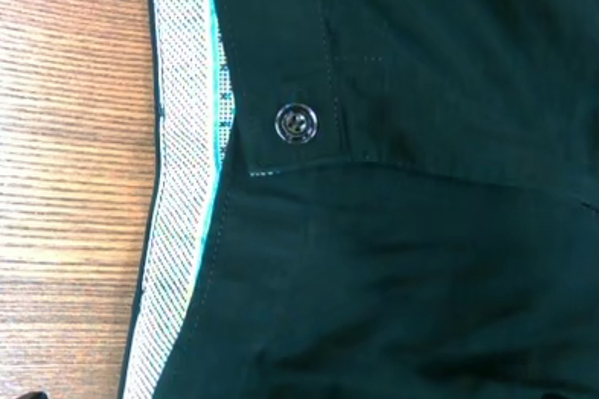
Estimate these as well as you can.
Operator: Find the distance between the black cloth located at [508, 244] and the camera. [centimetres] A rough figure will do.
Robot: 23 centimetres
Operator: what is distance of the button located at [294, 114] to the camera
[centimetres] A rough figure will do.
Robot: 19 centimetres
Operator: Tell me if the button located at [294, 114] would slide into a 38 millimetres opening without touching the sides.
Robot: Yes
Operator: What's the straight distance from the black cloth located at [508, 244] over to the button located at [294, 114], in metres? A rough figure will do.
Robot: 0.12 metres
